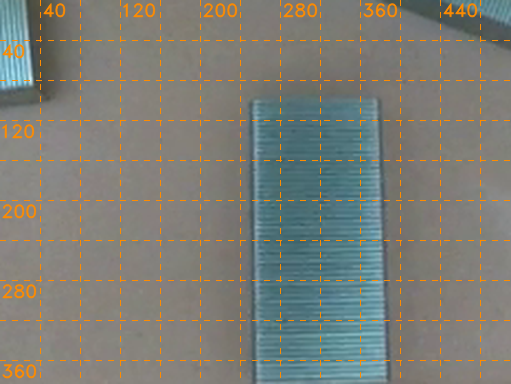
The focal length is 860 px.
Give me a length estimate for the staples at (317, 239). 26 mm.
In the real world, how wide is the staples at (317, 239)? 12 mm.
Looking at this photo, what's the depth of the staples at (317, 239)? 79 mm.
